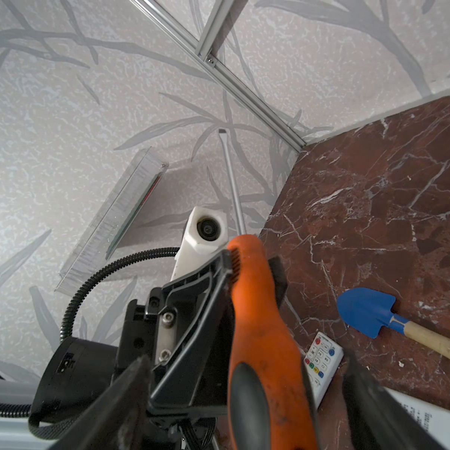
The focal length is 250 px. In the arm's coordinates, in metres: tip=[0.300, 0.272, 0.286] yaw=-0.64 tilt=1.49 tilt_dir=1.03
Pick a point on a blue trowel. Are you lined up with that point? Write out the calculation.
Blue trowel: at (366, 311)
Spot straight below the gripper: (239, 372)
Gap right in the image ≈ -0.044 m, after correcting for the viewing angle (in raw pixels, the point is right of the landing spot)
Gap up in the image ≈ 0.182 m
Image right, in the arm's axes = (cos(yaw), sin(yaw)) = (cos(-0.64), sin(-0.64)) = (0.802, -0.597)
Image up, in the arm's axes = (-sin(yaw), cos(yaw)) = (0.597, 0.802)
Move = gap right × image right + gap up × image up = -0.044 × (0.802, -0.597) + 0.182 × (0.597, 0.802) = (0.073, 0.172) m
New position = tip + move = (0.300, 0.272) + (0.073, 0.172) = (0.373, 0.444) m
Distance to move = √(0.073² + 0.172²) = 0.187 m
Lined up (within 0.02 m)? 0.187 ≥ 0.02, so no
